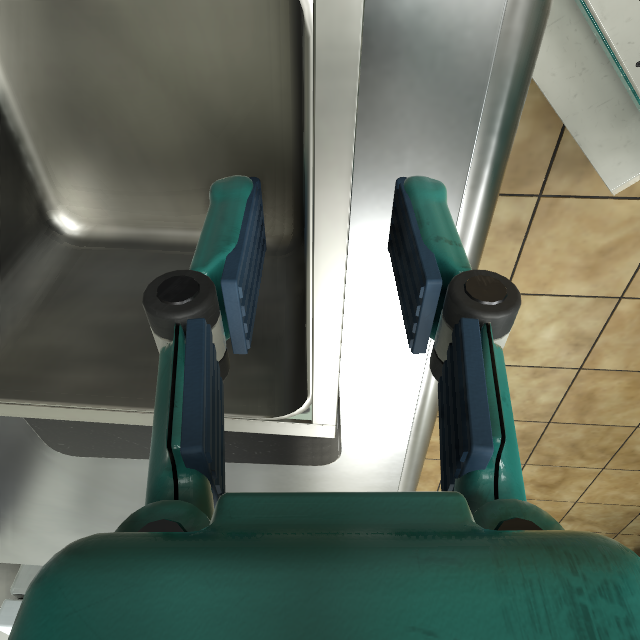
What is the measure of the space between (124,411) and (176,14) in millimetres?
142

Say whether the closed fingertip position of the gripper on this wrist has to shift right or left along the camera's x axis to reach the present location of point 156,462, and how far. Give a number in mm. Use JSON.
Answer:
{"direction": "left", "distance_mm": 30}

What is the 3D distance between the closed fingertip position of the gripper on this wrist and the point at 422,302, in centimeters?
3.6

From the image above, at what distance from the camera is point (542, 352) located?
1.524 metres

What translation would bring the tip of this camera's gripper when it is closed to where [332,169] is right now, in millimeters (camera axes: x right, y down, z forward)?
(0, -12, -25)

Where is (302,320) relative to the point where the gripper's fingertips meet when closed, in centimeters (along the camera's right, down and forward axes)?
(-0.9, 2.1, 6.4)

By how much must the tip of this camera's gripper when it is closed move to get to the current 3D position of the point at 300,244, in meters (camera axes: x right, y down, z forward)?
(-0.011, -0.014, 0.094)

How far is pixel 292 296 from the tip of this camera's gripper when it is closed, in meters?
0.082

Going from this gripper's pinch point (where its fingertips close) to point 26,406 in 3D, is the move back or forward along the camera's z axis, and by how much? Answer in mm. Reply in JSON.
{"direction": "forward", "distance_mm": 53}

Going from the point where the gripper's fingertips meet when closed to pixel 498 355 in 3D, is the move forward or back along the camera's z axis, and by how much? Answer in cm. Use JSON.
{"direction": "back", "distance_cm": 3.4}

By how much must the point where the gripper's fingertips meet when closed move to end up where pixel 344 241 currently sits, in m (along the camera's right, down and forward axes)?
(0.004, 0.001, -0.012)

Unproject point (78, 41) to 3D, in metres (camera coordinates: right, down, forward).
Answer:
(-0.088, -0.101, 0.181)

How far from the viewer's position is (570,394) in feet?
5.451

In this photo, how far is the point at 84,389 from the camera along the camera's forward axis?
18.9 cm

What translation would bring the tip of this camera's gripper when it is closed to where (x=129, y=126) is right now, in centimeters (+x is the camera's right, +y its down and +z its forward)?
(-8.0, -5.8, 6.8)

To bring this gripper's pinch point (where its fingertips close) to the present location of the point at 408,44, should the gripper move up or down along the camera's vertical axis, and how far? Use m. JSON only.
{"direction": "up", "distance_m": 0.077}

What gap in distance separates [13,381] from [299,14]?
0.554ft

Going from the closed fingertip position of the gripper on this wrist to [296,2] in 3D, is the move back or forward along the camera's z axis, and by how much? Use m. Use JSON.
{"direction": "forward", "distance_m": 0.031}

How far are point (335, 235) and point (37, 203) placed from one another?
0.171 m

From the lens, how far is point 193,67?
185 millimetres
